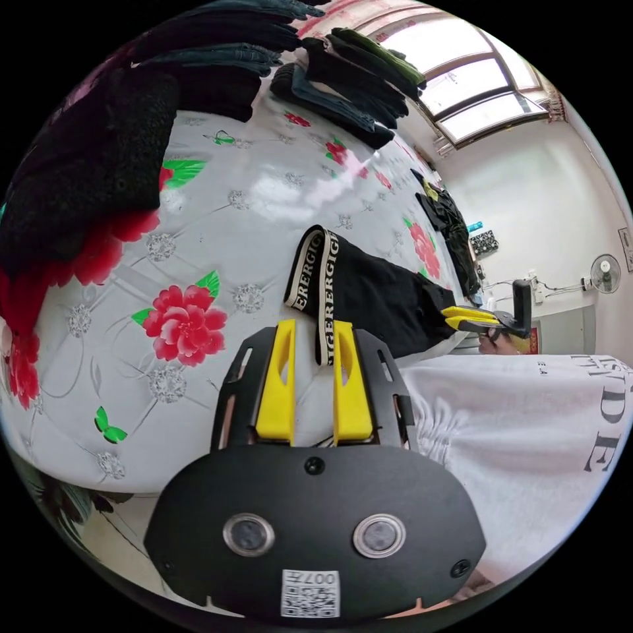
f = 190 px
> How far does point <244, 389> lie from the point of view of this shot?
The depth is 7.4 cm.
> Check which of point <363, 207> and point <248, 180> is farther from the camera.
My answer is point <363, 207>.
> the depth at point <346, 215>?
34.6 cm, roughly.
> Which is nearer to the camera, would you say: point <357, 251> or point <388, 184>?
Point <357, 251>.
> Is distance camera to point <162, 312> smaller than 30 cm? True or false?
True
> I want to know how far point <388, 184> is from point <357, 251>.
48.2 cm or so.
